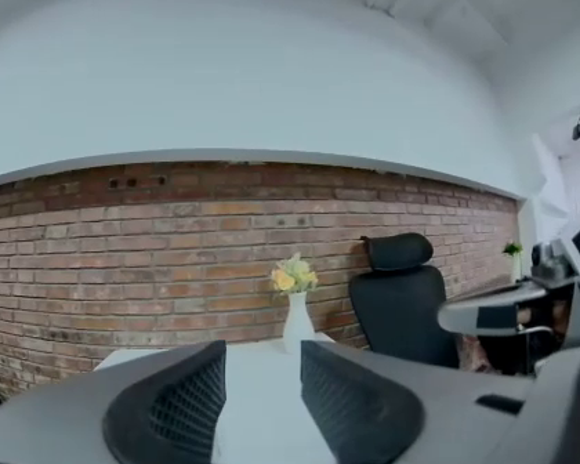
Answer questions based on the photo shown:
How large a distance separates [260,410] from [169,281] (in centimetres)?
50.9

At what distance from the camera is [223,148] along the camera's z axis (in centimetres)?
61.7

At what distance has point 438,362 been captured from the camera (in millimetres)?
660

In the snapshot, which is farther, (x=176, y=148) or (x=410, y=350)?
(x=410, y=350)

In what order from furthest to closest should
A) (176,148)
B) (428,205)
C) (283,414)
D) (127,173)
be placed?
(428,205), (127,173), (176,148), (283,414)

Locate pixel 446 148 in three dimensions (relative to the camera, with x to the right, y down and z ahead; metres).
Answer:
(0.861, -0.455, 0.989)

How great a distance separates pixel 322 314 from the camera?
80.0cm

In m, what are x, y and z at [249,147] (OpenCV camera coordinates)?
(-0.127, -0.276, 0.640)

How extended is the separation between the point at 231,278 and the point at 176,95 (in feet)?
2.217

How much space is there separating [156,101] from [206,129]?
0.216 m

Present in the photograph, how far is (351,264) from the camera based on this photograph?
2.834 feet

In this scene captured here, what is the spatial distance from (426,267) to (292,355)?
680 mm

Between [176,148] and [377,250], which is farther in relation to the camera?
[377,250]

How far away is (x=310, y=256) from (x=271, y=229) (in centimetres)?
18.3

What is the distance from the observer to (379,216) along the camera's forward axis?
937mm

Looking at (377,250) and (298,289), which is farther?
(377,250)

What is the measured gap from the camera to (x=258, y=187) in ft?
2.552

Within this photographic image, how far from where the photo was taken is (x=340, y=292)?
835 millimetres

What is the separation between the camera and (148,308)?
1.981 ft

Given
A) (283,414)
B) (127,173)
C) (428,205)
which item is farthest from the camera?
(428,205)

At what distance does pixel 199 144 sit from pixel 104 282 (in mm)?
598

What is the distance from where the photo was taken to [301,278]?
627 mm

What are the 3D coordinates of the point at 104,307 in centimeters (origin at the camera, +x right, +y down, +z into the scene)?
(-66.3, 27.1, 54.9)
